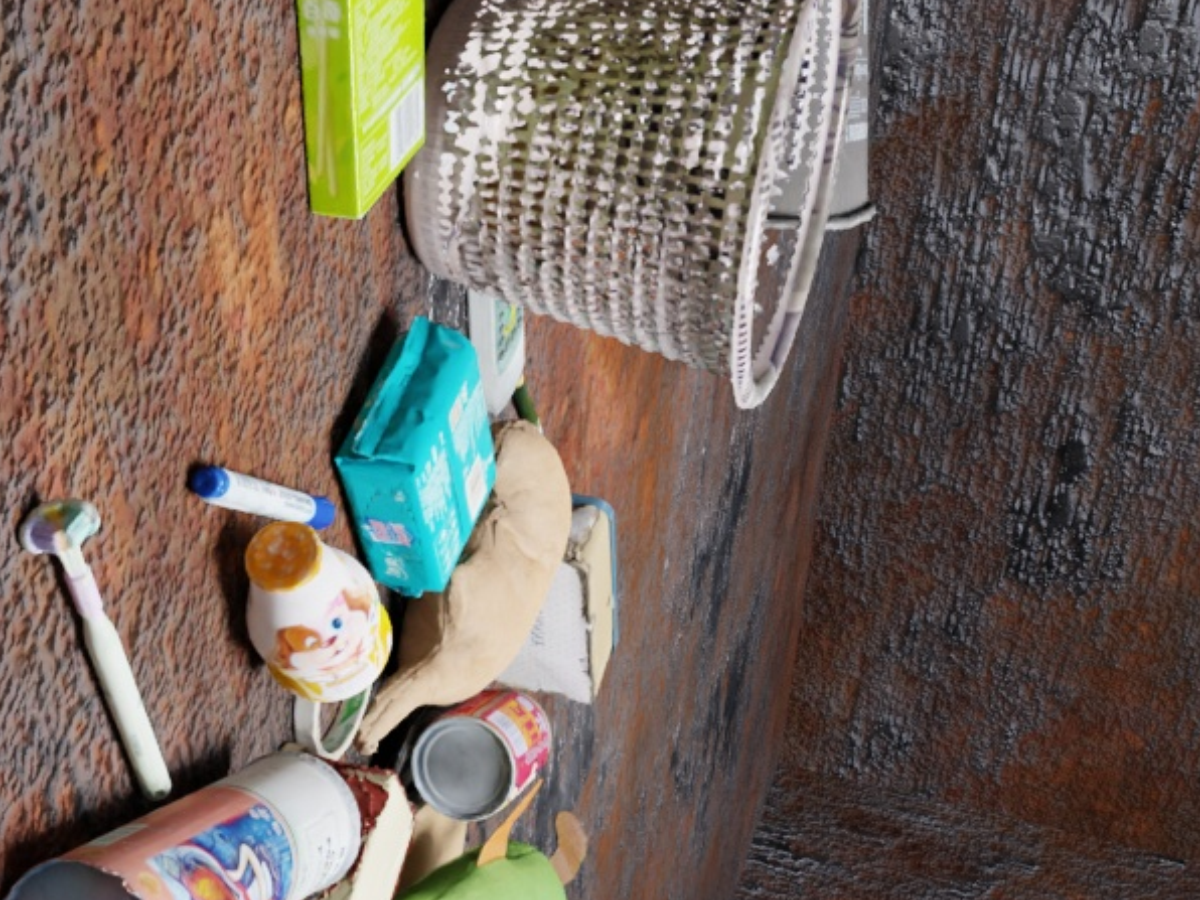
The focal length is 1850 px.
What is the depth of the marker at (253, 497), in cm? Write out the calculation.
Edge pixels: (188, 477), (334, 518)
Actual size parallel to the image plane ≈ 6.9 cm
Size in the image = √((334 − 188)² + (518 − 477)²) = 152 px
Depth = focal length × actual size / size in the image = 1850 × 6.9 / 152 = 84.0 cm
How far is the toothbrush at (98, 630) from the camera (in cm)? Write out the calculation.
Edge pixels: (67, 498), (150, 800)
Actual size parallel to the image plane ≈ 12.4 cm
Size in the image = √((150 − 67)² + (800 − 498)²) = 313 px
Depth = focal length × actual size / size in the image = 1850 × 12.4 / 313 = 73.3 cm
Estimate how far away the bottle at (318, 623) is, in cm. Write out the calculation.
Edge pixels: (305, 524), (305, 700)
Actual size parallel to the image plane ≈ 8.2 cm
Size in the image = 700 − 524 = 176 px
Depth = focal length × actual size / size in the image = 1850 × 8.2 / 176 = 86.2 cm
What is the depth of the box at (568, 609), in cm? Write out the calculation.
Edge pixels: (604, 500), (525, 691)
Actual size parallel to the image plane ≈ 14.1 cm
Size in the image = √((604 − 525)² + (691 − 500)²) = 207 px
Depth = focal length × actual size / size in the image = 1850 × 14.1 / 207 = 126.0 cm
